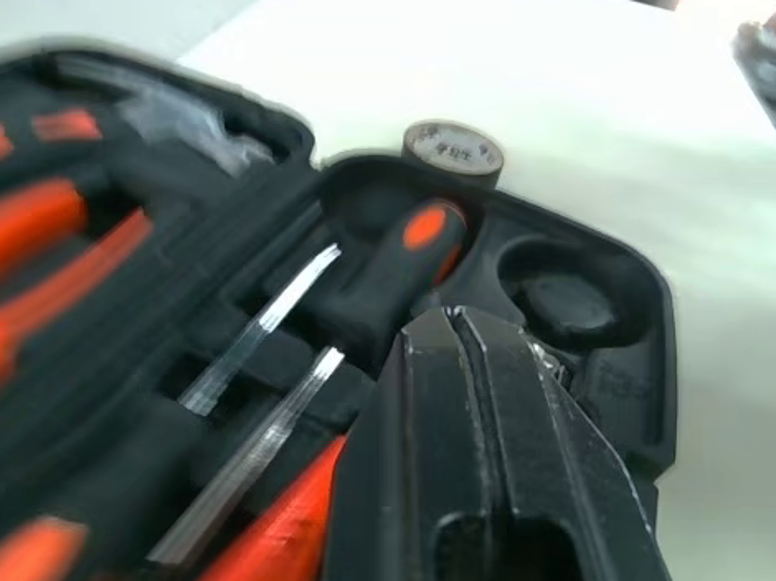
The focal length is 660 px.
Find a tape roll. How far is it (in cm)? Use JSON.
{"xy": [454, 151], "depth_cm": 29.2}
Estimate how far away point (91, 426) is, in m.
0.145
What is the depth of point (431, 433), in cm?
6.2
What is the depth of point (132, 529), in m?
0.131
